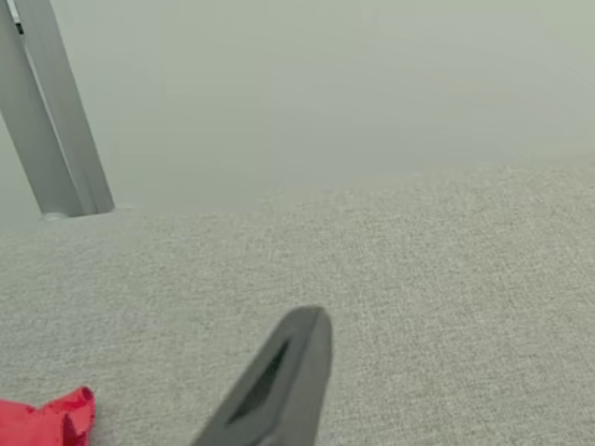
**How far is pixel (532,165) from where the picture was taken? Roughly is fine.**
47 cm

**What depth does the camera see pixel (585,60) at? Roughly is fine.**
74 cm

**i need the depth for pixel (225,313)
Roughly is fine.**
34 cm

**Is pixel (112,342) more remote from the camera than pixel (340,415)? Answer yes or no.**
yes

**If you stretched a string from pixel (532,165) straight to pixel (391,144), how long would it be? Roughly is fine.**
31 cm

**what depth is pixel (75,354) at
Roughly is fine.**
33 cm

